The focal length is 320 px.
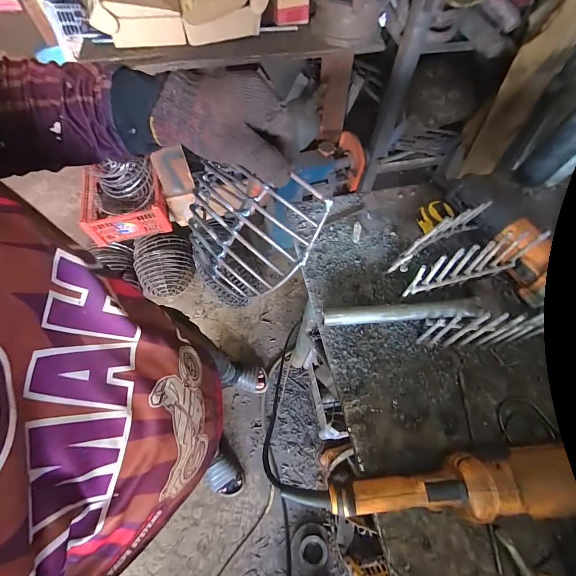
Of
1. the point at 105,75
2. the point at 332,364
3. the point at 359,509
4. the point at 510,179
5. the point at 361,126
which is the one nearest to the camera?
the point at 105,75

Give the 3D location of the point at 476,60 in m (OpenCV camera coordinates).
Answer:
(0.644, -0.776, 1.076)

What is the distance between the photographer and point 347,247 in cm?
48.3

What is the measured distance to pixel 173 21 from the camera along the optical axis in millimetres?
908

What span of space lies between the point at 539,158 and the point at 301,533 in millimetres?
1182

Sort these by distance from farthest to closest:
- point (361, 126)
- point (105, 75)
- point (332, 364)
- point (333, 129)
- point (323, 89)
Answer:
point (361, 126) > point (333, 129) > point (323, 89) > point (332, 364) > point (105, 75)

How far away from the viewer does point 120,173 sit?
1.337 m

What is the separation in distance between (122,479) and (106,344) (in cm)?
10.0

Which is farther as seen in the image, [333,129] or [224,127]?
[333,129]

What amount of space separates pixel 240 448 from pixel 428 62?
5.282 feet

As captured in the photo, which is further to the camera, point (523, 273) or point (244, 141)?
point (523, 273)

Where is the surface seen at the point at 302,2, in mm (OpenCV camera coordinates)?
(47, -907, 1000)

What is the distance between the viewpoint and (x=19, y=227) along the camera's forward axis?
185 millimetres

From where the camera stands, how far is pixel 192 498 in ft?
3.574

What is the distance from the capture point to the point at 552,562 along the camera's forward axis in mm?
323

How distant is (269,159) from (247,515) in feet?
3.871

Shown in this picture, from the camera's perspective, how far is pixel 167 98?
0.267 metres

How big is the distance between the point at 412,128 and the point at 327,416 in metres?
1.109

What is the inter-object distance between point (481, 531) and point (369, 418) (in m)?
0.155

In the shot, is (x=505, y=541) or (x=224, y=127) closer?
(x=224, y=127)

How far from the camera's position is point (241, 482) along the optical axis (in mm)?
1087

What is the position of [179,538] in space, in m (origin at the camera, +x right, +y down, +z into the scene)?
(-0.352, 0.810, 1.019)

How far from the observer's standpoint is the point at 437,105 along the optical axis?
1180mm
